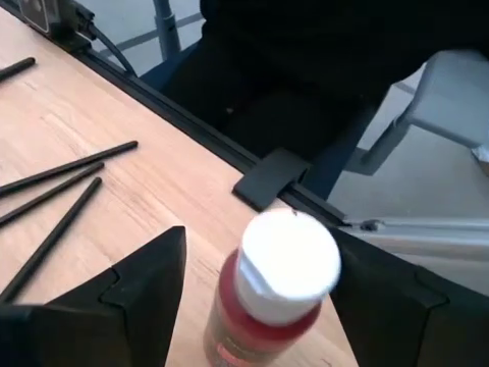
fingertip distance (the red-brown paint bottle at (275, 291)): 2.8 cm
